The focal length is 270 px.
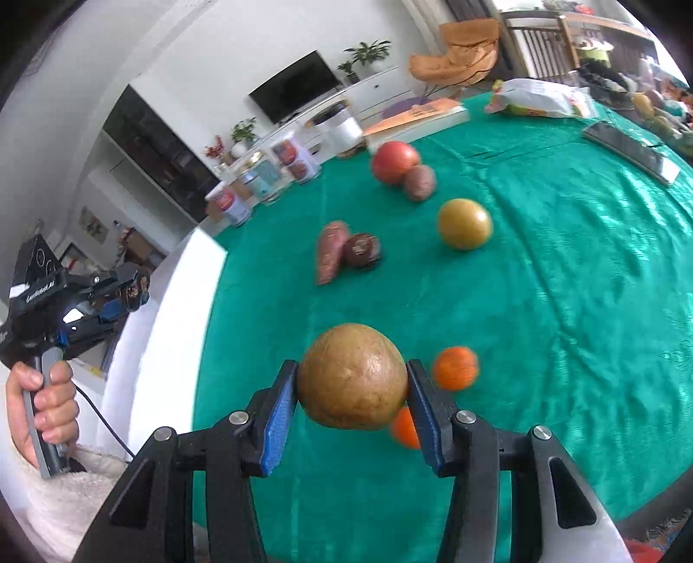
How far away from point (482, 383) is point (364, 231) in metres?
0.237

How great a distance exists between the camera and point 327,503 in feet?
0.553

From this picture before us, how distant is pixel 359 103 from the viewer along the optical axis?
2.146 m

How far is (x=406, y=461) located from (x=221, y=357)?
0.300m

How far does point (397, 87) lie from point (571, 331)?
9.251 ft

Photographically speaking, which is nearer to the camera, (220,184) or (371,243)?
(371,243)

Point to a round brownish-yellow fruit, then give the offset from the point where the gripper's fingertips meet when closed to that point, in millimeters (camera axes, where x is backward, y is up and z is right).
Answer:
(352, 376), offset (35, 8, 0)

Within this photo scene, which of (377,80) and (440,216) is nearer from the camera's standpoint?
(440,216)

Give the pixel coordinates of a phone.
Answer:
(628,150)

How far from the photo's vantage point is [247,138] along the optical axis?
244.5 cm

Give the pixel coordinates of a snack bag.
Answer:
(542, 100)

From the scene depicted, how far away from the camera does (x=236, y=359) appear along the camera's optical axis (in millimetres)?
331

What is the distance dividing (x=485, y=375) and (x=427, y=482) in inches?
3.44

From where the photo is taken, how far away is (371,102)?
2.140 m

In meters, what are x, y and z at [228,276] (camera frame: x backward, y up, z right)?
(-0.493, 0.043, -0.246)

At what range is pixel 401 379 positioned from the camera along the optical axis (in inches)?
3.98

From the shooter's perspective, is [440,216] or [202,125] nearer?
[440,216]

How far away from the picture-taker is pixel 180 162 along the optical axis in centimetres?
248.7

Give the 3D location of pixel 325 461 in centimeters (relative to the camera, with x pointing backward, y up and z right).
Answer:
(-19.3, -13.8, -2.1)

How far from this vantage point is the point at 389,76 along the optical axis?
1917 mm
